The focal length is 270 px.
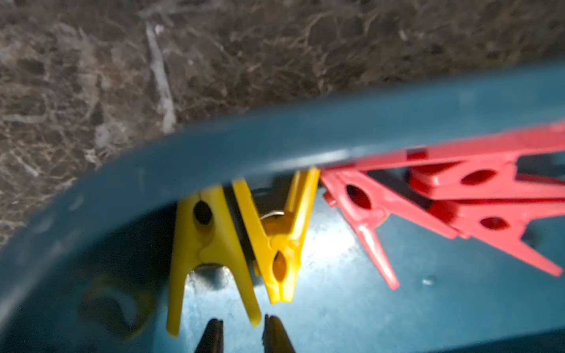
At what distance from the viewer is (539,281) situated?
136 mm

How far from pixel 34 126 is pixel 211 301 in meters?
0.088

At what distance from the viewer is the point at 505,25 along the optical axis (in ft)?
0.329

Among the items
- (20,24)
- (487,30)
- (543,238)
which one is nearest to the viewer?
(20,24)

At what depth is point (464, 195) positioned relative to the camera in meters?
0.098

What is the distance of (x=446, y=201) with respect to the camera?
0.332ft

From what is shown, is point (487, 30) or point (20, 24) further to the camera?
point (487, 30)

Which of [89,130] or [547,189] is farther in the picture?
[547,189]

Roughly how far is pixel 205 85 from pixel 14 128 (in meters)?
0.065

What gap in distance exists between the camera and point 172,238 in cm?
9.4

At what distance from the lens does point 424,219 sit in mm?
100

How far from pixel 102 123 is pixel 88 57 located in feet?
0.064

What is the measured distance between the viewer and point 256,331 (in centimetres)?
11.6

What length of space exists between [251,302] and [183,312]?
0.123 ft

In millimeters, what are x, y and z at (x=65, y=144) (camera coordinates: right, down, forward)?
(-73, -10, 79)

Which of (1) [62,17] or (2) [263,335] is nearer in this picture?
(1) [62,17]

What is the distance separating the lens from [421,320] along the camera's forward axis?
0.130 m

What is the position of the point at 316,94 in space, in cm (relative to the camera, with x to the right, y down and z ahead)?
(1.1, -2.6, 9.3)

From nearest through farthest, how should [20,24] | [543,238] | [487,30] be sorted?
1. [20,24]
2. [487,30]
3. [543,238]

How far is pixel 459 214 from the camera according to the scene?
3.98 inches

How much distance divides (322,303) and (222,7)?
0.365 feet

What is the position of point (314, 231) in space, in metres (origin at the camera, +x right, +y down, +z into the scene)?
(0.011, 0.020, 0.105)
